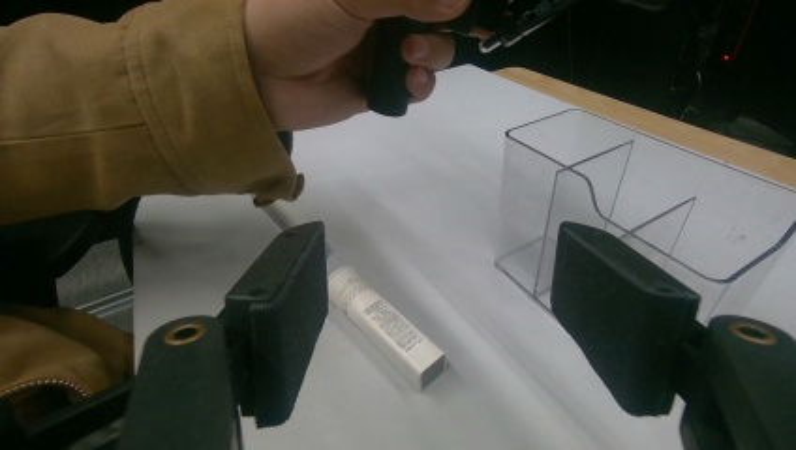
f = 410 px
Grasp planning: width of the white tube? 2.1 cm
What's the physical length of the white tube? 9.0 cm
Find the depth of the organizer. 22.5 cm
